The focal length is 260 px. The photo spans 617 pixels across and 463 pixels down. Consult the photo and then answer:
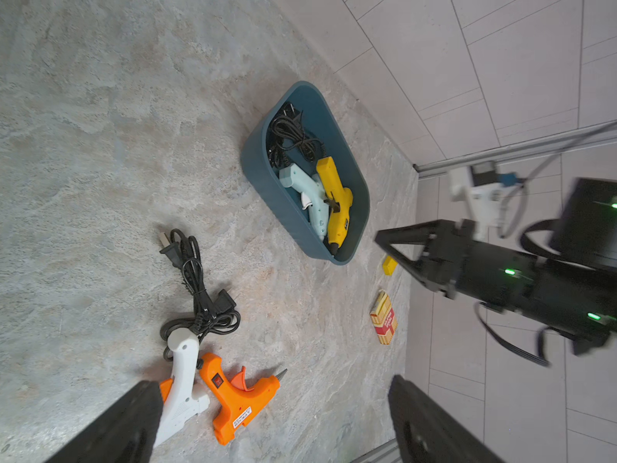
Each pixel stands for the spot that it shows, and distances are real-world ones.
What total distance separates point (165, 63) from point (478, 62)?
21.09 inches

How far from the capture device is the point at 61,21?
21.1 centimetres

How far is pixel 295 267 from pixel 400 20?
0.416 meters

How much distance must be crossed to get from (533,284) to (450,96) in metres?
0.451

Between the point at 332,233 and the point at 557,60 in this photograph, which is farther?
the point at 557,60

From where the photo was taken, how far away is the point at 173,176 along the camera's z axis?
0.280m

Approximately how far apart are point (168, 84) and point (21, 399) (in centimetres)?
31.0

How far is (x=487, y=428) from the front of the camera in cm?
66.1

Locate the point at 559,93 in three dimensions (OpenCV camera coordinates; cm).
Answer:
(47.7, -24.7, 58.0)

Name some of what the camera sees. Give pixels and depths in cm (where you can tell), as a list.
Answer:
- small red-and-yellow carton [383, 318]: 61.8 cm
- yellow block [389, 265]

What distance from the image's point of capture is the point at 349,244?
47.8 centimetres

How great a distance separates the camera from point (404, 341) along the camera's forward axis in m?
0.746

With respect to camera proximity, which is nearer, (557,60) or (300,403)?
(300,403)

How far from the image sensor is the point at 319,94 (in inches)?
15.72

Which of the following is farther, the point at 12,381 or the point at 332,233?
the point at 332,233

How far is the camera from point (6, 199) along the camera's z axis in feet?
0.583

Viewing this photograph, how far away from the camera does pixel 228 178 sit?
1.097 feet

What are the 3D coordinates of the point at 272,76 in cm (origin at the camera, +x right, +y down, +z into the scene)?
(-5.9, -22.2, 40.5)
